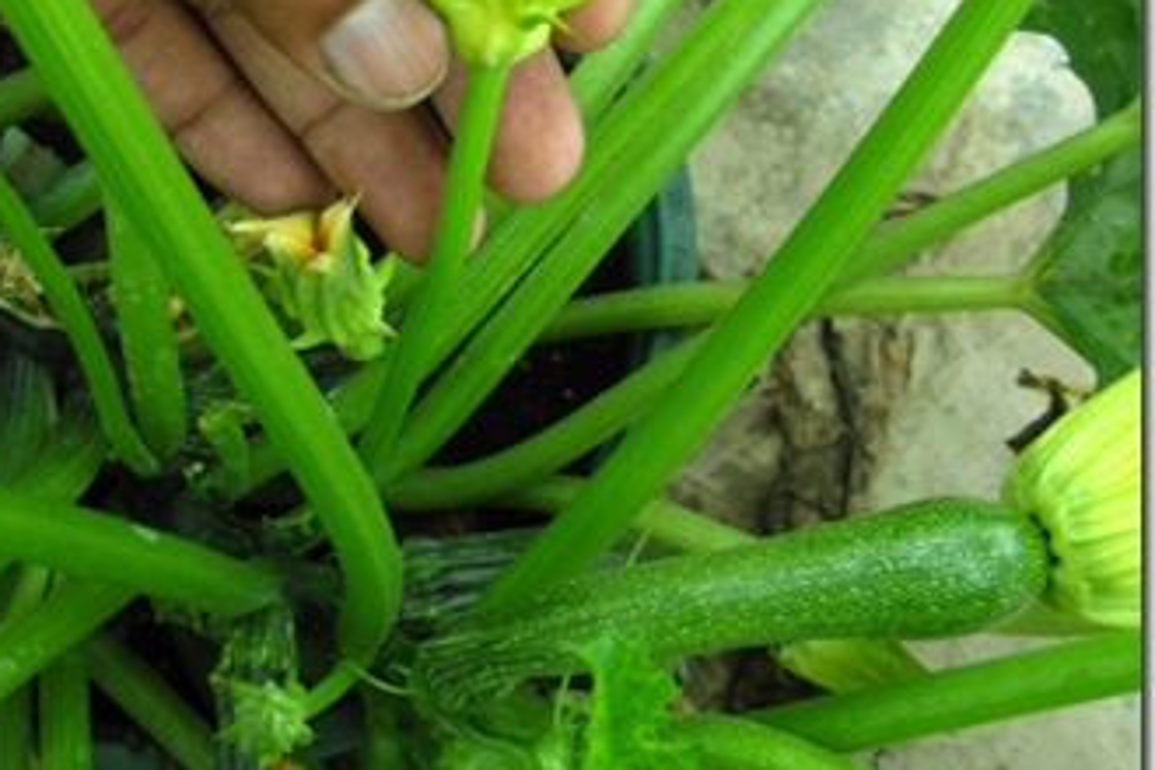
Question: Please compute the straight-line distance between the green zucchini fruit at column 761, row 596 and the thick green stem at column 841, row 204. Round it.
Answer: 8cm.

Question: In the real world, how long is the green zucchini fruit at column 761, row 596? Round it.
Answer: 12cm.

Question: Please report the distance between the lens and the thick green stem at column 841, row 204. Round it.
Answer: 57cm.

Question: what depth is the green zucchini fruit at column 761, row 596 at
Round it.
Answer: 58cm.

